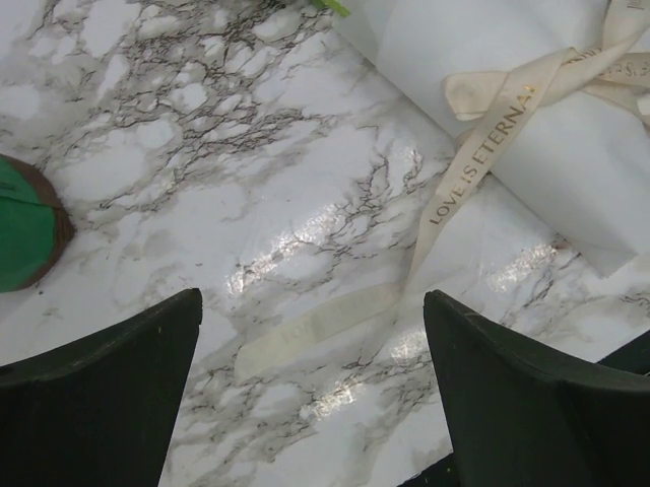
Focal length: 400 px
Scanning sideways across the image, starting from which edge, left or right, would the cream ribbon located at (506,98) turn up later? left
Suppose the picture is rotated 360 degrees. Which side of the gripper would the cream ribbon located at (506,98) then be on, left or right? right
